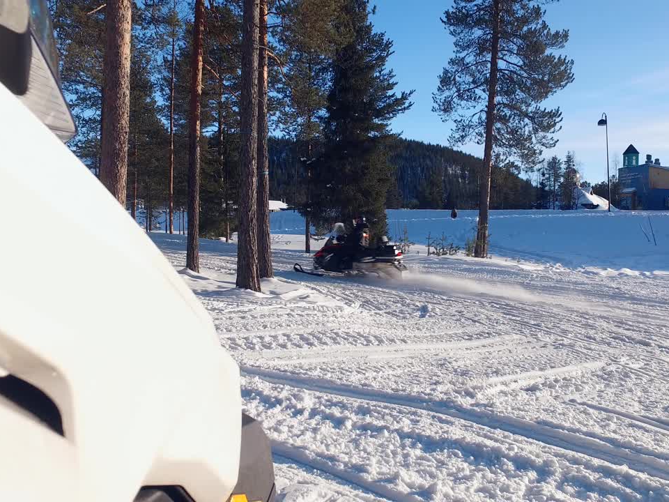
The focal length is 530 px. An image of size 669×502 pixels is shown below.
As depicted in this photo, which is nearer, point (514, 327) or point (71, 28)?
point (514, 327)

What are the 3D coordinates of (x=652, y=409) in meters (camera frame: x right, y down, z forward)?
(2.43, 1.21, 3.96)

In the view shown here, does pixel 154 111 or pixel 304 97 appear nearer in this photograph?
pixel 304 97

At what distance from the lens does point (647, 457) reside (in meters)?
3.14

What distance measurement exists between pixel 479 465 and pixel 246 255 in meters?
6.47

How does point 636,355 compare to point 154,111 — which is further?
point 154,111

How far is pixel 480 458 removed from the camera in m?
3.17

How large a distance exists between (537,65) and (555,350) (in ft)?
46.8

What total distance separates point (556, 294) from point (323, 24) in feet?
22.9

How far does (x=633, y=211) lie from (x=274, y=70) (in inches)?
981

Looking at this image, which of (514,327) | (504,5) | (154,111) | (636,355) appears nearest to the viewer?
(636,355)

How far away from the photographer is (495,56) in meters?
18.1

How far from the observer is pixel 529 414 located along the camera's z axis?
3823 mm

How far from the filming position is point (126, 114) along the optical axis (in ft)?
24.2

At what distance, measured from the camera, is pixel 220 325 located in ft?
21.5

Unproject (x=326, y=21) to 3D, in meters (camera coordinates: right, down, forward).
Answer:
(-0.15, -4.54, 10.63)

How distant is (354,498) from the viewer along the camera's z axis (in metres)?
2.72

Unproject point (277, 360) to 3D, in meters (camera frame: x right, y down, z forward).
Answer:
(-0.55, 1.08, 5.28)

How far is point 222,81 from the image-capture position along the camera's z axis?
14097 mm

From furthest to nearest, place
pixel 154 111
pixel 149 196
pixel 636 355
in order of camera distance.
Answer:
pixel 149 196 → pixel 154 111 → pixel 636 355

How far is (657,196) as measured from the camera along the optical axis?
56.8 m

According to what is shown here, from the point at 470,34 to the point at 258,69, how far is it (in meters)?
10.3

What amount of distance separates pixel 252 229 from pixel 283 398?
17.1ft
